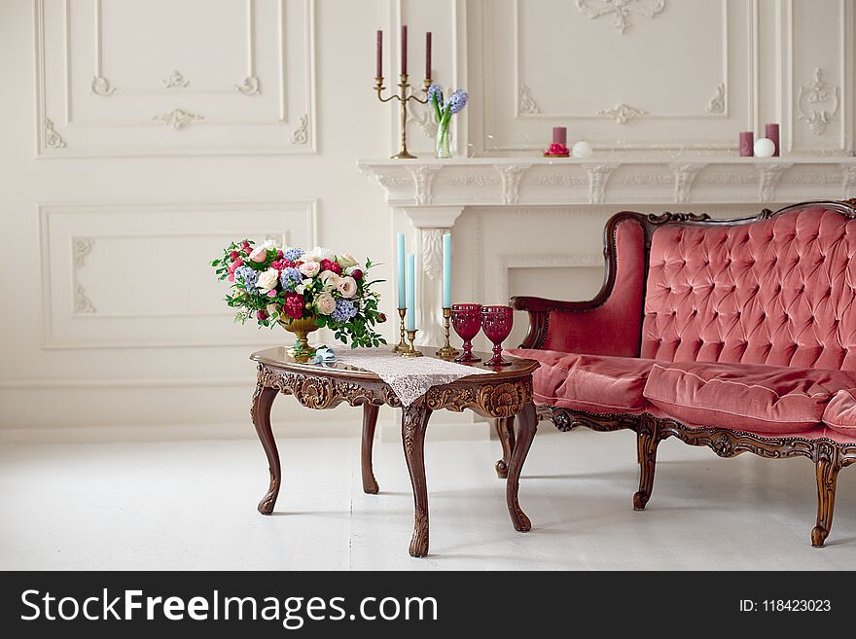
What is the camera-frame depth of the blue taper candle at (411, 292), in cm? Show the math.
Edge pixels: (411, 253), (411, 331)
Real size across the view ≈ 23.5 cm
Apparent size = 331 - 253 = 78 px
Focal length ≈ 940 px
Depth = focal length × real size / apparent size = 940 × 23.5 / 78 = 283.2 cm
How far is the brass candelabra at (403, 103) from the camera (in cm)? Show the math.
Edge pixels: (402, 74), (402, 159)
Real size across the view ≈ 38.1 cm
Apparent size = 159 - 74 = 85 px
Depth = focal length × real size / apparent size = 940 × 38.1 / 85 = 421.3 cm
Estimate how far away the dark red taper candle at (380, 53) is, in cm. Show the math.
Edge pixels: (379, 30), (379, 83)
Real size across the view ≈ 23.5 cm
Apparent size = 83 - 30 = 53 px
Depth = focal length × real size / apparent size = 940 × 23.5 / 53 = 416.8 cm
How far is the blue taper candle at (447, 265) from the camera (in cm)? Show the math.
Edge pixels: (446, 232), (446, 308)
Real size across the view ≈ 22.0 cm
Apparent size = 308 - 232 = 76 px
Depth = focal length × real size / apparent size = 940 × 22.0 / 76 = 272.1 cm
